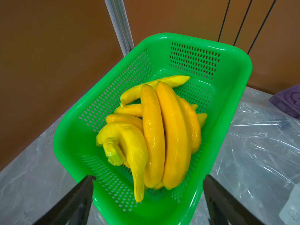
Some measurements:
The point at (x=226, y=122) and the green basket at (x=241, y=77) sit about 9.8 cm from each other.
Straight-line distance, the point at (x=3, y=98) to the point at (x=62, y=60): 16.3 cm.
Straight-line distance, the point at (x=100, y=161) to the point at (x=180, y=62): 32.2 cm.
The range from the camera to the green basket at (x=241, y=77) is 23.6 cm.
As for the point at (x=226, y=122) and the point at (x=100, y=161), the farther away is the point at (x=100, y=161).
